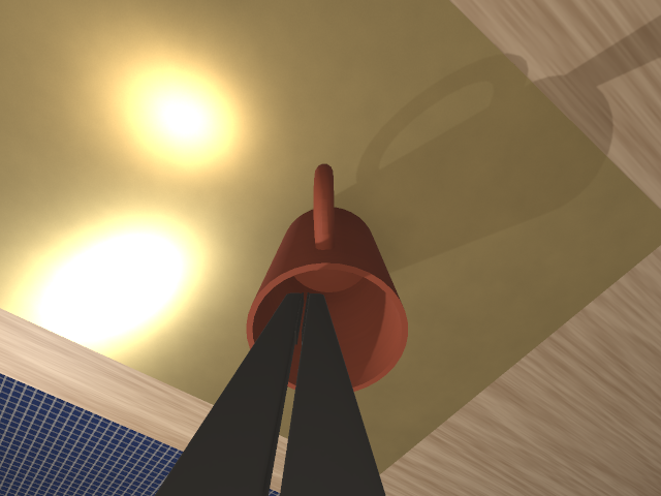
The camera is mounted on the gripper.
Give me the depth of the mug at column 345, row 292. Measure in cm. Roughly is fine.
23 centimeters

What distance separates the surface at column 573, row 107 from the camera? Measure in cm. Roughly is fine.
19 centimeters

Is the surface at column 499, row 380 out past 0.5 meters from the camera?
nope

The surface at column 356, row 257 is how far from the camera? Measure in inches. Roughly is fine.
5 inches

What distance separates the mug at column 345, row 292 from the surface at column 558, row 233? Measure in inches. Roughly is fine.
7 inches

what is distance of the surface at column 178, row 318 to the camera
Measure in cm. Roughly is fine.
25 centimeters

